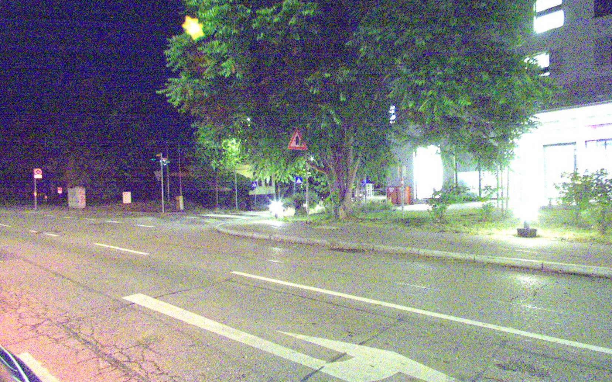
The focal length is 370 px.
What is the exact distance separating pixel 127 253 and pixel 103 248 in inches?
53.5

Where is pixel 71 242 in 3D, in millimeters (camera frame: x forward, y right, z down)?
(10855, -6810, 1440)

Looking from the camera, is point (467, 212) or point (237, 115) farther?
point (467, 212)

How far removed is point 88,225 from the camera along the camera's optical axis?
16.4 meters

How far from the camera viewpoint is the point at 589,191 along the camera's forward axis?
9870mm

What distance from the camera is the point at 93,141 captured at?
29.7 metres

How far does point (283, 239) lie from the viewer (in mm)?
10120

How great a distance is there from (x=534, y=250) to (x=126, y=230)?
520 inches

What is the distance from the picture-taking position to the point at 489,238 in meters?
8.39

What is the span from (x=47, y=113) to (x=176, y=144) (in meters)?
14.7

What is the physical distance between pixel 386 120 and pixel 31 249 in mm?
9989

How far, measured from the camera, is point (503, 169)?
10004 mm

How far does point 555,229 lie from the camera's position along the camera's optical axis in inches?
368

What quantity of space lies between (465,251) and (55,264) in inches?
321

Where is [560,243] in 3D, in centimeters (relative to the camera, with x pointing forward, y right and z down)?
(743, 520, 105)

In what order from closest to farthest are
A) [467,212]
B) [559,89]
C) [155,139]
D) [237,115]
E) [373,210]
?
[559,89] → [237,115] → [467,212] → [373,210] → [155,139]

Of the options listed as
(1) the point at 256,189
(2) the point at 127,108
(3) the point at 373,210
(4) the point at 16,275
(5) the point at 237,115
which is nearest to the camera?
(4) the point at 16,275

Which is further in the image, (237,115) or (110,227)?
(110,227)

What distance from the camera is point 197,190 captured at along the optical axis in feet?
129

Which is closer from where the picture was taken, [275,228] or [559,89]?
[559,89]

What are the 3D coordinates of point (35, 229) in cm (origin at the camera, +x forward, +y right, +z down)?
(1459, -1053, 147)

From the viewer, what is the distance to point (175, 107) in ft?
35.7

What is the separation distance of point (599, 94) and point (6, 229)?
2632cm
